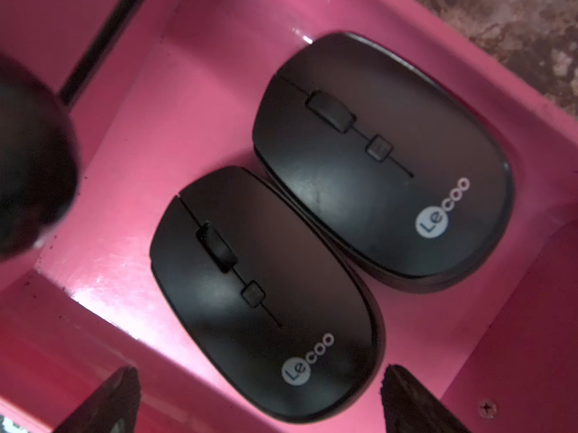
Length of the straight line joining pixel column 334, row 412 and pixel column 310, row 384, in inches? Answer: 0.4 inches.
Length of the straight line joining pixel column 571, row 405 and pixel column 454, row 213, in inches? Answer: 2.6 inches.
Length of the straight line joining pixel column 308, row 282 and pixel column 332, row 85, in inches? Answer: 2.5 inches.
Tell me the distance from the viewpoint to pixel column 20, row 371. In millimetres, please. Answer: 94 millimetres.
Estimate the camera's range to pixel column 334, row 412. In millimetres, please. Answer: 98 millimetres.
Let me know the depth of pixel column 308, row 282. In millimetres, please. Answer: 98 millimetres.
